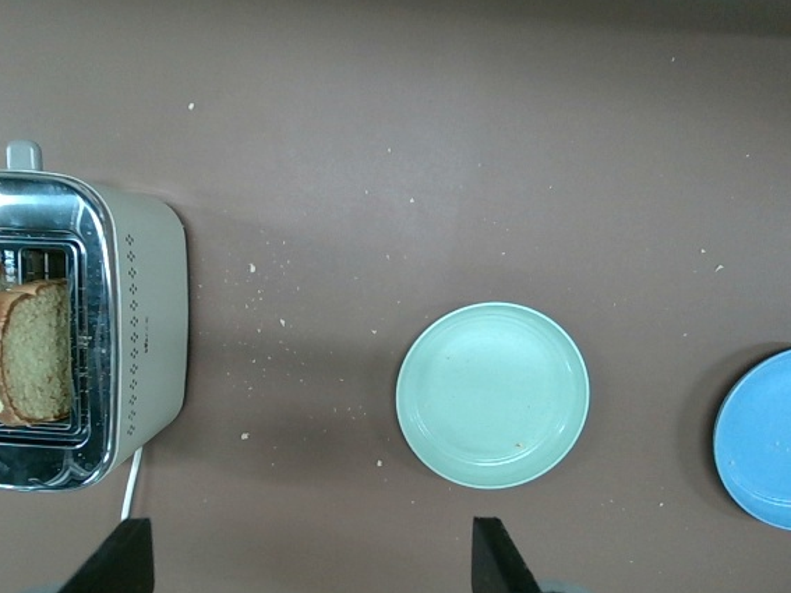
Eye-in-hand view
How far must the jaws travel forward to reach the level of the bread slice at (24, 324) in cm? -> Still 22.4cm.
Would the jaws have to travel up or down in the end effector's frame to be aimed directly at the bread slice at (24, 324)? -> Move up.
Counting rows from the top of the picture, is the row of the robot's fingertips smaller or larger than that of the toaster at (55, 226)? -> The row number is larger for the robot's fingertips.
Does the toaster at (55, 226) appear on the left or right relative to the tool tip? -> That's left.
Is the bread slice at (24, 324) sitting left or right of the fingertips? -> I'm going with left.
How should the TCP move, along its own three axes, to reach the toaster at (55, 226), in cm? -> Shift 20.6cm to the left, 11.3cm up and 24.1cm forward.
